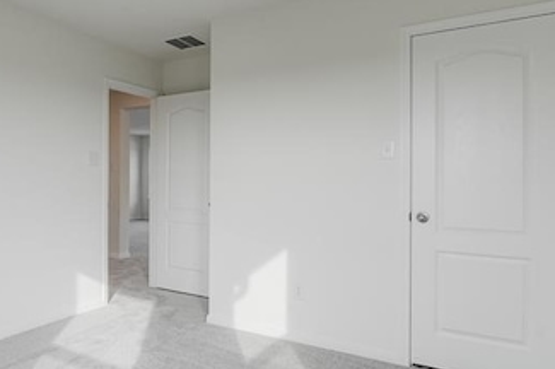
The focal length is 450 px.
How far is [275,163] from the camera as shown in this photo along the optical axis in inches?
136

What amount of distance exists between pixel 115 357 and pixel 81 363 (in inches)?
8.6

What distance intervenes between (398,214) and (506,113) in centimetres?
81

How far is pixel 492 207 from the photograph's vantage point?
9.76 ft

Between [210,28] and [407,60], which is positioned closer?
[407,60]

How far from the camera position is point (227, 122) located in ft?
11.8

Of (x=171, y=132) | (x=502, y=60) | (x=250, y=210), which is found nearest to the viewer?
(x=502, y=60)

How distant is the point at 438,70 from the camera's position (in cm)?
306

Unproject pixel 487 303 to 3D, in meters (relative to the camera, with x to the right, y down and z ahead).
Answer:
(1.15, 0.68, 3.01)

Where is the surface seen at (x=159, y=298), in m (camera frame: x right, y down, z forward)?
(-1.15, 1.09, 4.24)

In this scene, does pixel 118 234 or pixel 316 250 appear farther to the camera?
pixel 118 234

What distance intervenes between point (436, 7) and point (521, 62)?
57 centimetres

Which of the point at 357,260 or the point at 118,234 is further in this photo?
the point at 118,234

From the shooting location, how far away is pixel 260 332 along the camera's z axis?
11.5 feet

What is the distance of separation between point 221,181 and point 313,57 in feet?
3.81

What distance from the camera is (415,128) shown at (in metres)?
3.11

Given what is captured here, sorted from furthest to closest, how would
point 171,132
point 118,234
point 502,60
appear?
1. point 118,234
2. point 171,132
3. point 502,60

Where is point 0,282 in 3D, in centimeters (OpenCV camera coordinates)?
(-199, 72, 293)

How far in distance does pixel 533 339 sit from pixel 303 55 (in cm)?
219

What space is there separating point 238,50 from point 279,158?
0.92 metres

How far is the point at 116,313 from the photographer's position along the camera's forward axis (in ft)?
12.0

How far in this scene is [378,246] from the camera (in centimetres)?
320

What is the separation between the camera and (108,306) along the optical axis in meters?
3.84
